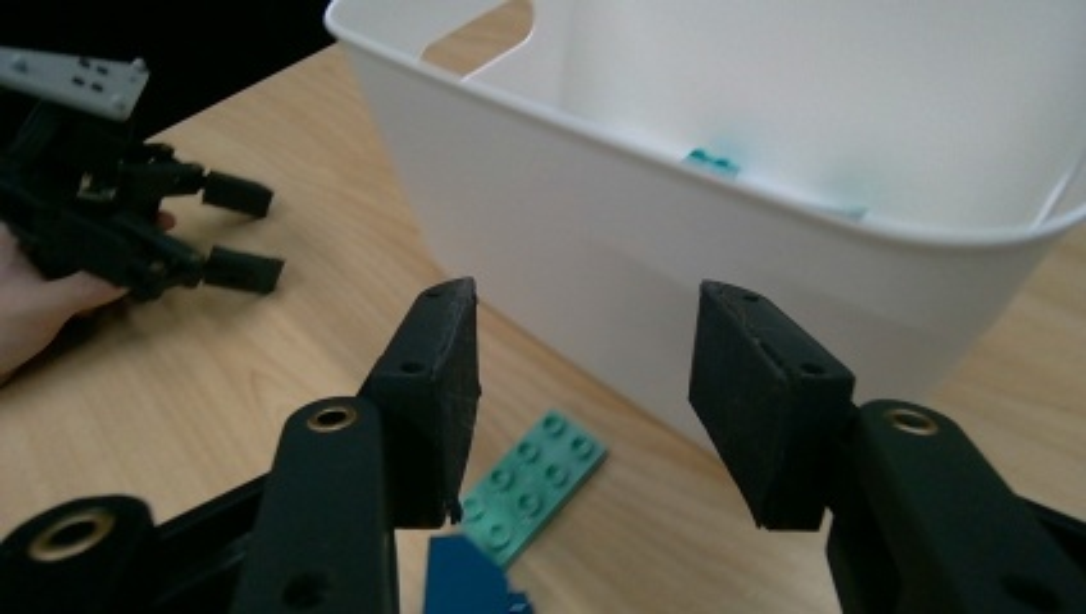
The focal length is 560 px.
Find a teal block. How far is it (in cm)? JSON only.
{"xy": [541, 472], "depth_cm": 23.0}
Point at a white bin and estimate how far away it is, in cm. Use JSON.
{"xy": [887, 108], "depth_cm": 25.7}
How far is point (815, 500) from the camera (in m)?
0.077
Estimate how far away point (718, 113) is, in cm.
32.1
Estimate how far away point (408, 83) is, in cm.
19.0
